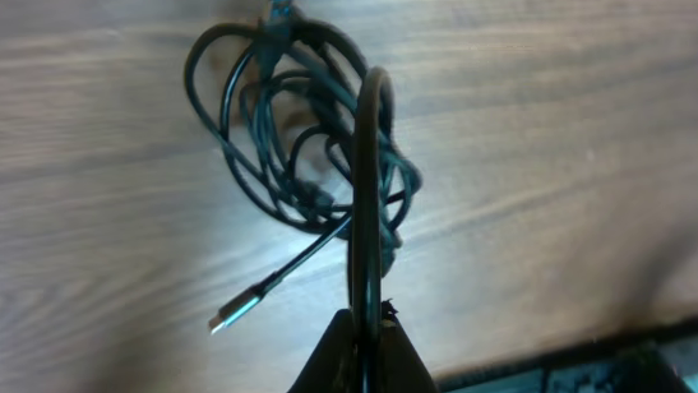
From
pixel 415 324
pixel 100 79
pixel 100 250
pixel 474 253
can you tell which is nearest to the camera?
pixel 100 79

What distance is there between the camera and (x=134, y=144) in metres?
0.274

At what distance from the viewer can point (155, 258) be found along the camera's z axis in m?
0.316

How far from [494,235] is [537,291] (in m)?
0.090

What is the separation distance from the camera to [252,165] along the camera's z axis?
0.289 metres

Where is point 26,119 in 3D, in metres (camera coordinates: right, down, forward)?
(-0.194, -0.047, 0.258)

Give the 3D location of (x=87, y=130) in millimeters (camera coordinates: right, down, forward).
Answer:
(-163, -41, 265)

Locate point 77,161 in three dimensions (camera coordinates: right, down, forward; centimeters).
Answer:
(-17.4, -2.3, 27.4)

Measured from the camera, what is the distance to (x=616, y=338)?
1.444 feet

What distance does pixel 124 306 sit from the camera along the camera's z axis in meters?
0.332

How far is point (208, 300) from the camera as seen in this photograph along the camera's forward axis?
340 millimetres

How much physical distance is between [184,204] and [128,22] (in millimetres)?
121

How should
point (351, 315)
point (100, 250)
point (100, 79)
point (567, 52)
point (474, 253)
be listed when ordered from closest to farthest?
point (351, 315) → point (100, 79) → point (567, 52) → point (100, 250) → point (474, 253)

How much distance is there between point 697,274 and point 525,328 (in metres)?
0.195

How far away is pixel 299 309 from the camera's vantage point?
35.9 centimetres

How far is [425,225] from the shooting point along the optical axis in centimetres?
33.6

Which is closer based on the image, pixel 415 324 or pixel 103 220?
pixel 103 220

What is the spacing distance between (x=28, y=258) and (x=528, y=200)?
0.379 m

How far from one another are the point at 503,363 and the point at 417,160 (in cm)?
26.5

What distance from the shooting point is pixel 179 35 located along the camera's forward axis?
246 mm

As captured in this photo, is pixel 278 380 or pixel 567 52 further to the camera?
pixel 278 380

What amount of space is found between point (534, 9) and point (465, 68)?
0.192 ft

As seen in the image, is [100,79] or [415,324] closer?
[100,79]
